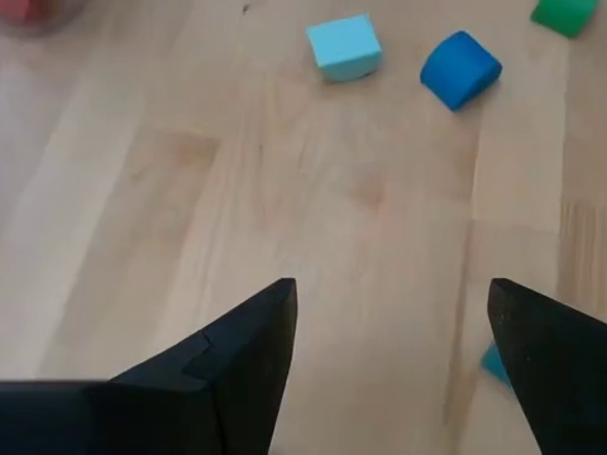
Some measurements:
<question>If someone named the wrong side of the blue cylinder at [462, 68] for the light blue cube at [345, 47] from the camera's view, which side would the error say: right or left?</question>
<answer>Right.</answer>
<question>If the blue cylinder at [462, 68] is tapped gently on its right side as the camera sees it, so it shifts a bit, are the light blue cube at [345, 47] and the blue cylinder at [462, 68] further apart or closer together afterwards?</question>
<answer>Closer together.</answer>
